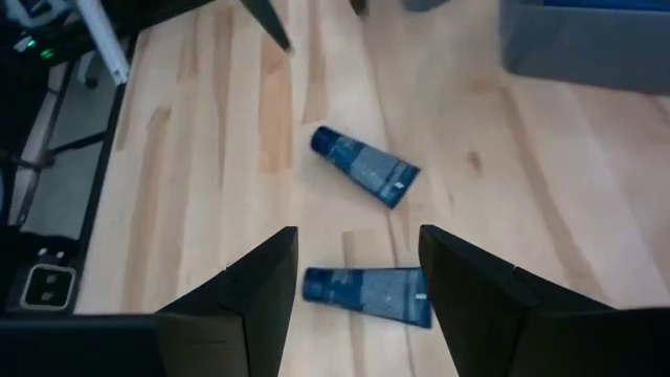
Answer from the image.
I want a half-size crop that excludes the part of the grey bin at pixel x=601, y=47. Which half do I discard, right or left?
right
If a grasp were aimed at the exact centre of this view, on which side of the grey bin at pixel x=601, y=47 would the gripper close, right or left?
left
